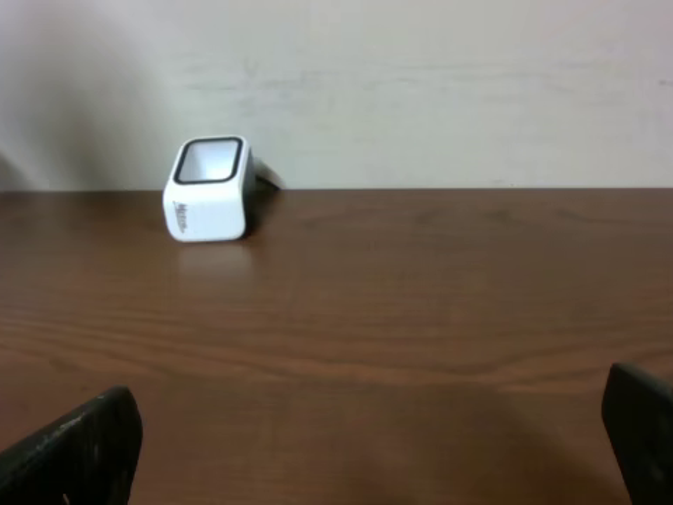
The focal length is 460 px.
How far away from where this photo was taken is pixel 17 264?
0.51 metres

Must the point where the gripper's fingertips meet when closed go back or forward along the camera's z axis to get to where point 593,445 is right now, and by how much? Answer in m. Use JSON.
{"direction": "forward", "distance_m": 0.166}

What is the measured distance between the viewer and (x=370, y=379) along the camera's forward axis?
0.32 metres

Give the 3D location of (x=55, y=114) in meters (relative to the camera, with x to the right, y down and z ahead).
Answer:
(-0.383, -0.189, 0.636)

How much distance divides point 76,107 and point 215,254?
32.2cm

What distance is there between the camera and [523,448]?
0.865ft

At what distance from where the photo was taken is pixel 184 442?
0.29 m

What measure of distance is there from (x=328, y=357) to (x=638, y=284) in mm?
280

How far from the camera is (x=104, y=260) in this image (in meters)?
0.51

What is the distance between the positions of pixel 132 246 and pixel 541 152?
0.50 m

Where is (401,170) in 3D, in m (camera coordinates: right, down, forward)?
(0.086, -0.107, 0.589)

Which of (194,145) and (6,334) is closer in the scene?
(6,334)

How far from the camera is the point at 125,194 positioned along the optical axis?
2.186 ft

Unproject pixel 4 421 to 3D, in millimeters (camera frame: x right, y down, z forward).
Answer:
(-226, 115, 320)

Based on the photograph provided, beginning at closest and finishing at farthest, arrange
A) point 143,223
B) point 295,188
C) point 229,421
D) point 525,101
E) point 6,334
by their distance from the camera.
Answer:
point 229,421 < point 6,334 < point 525,101 < point 143,223 < point 295,188

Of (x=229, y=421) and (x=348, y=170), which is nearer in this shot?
(x=229, y=421)

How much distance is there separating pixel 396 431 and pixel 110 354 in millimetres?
236

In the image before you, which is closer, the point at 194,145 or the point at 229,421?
the point at 229,421

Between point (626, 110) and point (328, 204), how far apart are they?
1.197 ft

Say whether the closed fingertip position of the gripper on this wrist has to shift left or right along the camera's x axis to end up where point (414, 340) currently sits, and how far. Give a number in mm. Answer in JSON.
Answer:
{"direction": "right", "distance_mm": 57}

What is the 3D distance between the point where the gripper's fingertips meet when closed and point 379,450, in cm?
19.9

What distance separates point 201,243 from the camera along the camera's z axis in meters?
0.52

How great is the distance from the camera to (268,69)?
1.797 feet

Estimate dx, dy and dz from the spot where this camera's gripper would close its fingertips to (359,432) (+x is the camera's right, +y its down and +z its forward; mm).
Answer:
(10, 79, 190)

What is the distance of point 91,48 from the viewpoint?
0.57 m

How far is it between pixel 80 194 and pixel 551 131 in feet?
2.13

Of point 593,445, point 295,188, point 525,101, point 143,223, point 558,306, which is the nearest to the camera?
point 593,445
